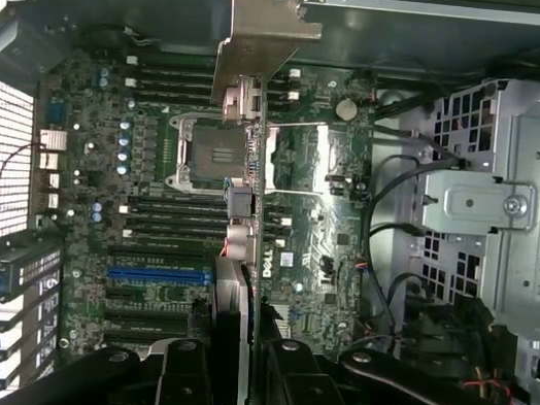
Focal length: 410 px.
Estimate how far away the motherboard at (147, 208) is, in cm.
37.6
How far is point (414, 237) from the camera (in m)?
0.403
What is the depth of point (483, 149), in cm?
32.2
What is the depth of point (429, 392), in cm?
8.6
